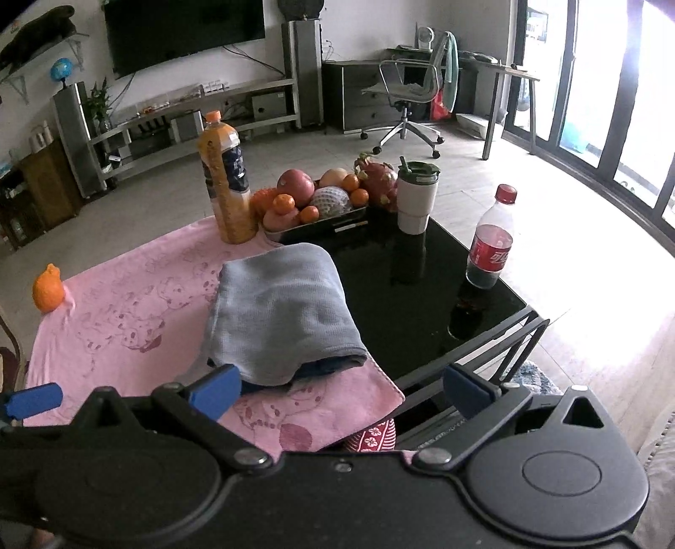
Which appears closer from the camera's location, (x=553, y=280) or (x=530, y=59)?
(x=553, y=280)

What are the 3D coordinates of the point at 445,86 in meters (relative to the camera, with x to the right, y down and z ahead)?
(0.615, -1.245, 1.543)

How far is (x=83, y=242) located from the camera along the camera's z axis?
1.421 meters

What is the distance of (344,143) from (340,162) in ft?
1.083

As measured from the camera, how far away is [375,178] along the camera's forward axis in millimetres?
656

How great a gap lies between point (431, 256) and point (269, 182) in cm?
134.2

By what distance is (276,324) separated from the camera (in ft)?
1.376

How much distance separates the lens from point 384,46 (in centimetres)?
210.3

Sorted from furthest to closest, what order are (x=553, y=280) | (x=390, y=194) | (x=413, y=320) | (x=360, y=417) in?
(x=553, y=280) > (x=390, y=194) > (x=413, y=320) > (x=360, y=417)

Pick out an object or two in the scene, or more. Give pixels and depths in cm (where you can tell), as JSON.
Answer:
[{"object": "cola bottle", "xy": [491, 240], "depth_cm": 39.4}, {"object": "folded grey-blue garment", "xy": [280, 314], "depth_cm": 42.5}, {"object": "red patterned cloth", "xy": [375, 435], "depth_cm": 37.4}, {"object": "black glass table", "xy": [414, 296]}, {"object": "pink printed cloth", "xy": [126, 304], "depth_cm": 53.2}]

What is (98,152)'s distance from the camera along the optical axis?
1.620 metres

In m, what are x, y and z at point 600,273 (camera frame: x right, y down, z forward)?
(1.184, -0.085, 1.095)

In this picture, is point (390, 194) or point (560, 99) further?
point (560, 99)

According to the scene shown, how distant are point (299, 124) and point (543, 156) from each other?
77.34 inches

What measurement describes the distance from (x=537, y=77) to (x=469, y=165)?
3.040 feet

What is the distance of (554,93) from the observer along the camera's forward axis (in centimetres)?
171.5

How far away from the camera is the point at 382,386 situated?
16.03 inches

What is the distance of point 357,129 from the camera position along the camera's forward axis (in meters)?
2.175
